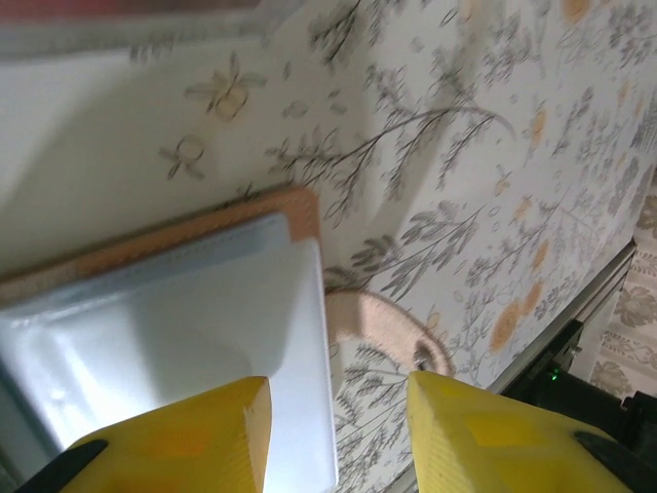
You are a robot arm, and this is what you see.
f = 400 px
* **range the point at (38, 336) to the card holder at (185, 308):** 0.027 metres
* **greater camera distance (the point at (532, 383), the card holder at (185, 308)):** The point at (532, 383)
* **nearest to cam (the point at (221, 154)|the point at (35, 131)):** The point at (35, 131)
* **depth to the point at (24, 227):** 0.072 metres
* **range to the point at (38, 336):** 0.071 metres
